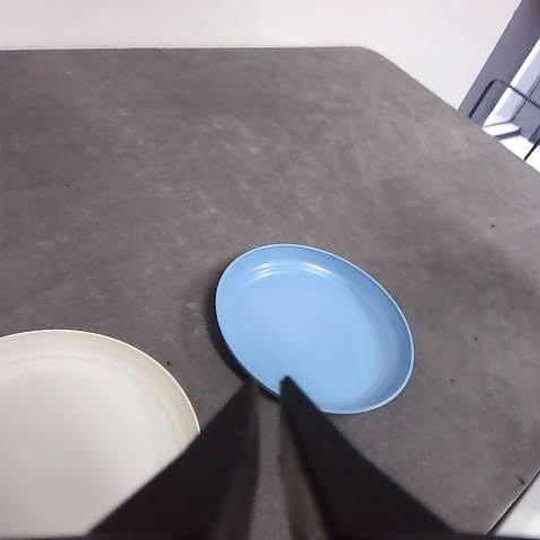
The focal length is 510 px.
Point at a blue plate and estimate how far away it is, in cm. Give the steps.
Pixel: (303, 315)
Endpoints: (216, 293), (413, 362)
Size in the image = √((413 − 216)² + (362 − 293)²) = 209 px
True size ≈ 19.8 cm
Distance = focal length × true size / size in the image = 510 × 19.8 / 209 = 48.3 cm
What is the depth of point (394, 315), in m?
0.529
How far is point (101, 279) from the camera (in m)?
0.473
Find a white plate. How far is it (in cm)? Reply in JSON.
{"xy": [35, 430], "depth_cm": 36.2}
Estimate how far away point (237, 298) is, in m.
0.495
